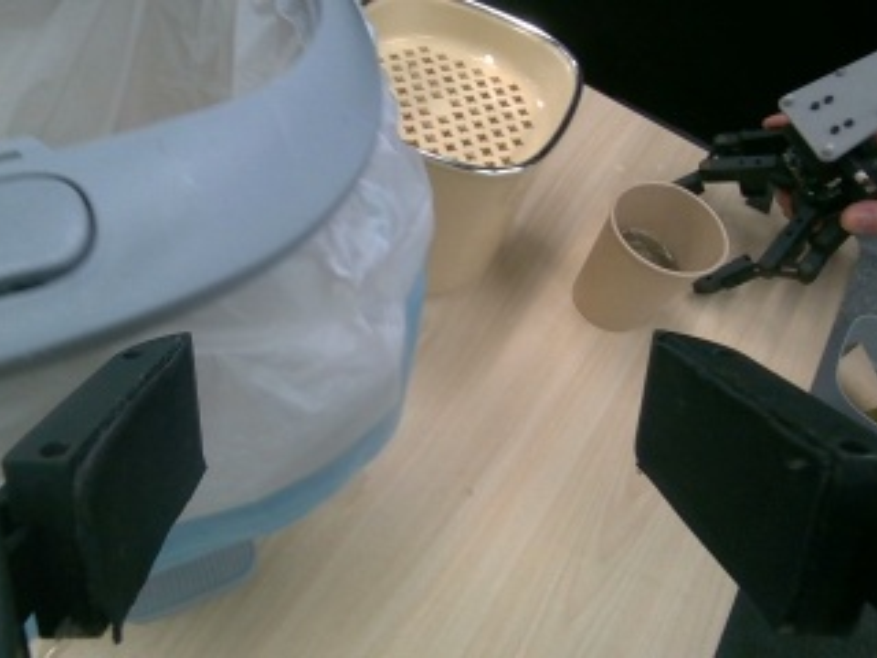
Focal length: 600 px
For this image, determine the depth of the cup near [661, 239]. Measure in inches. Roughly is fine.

It's roughly 16 inches from the lens.

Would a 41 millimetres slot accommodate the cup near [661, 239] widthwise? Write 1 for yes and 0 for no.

0

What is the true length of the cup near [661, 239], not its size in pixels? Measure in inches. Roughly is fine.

Best guess, 4 inches.

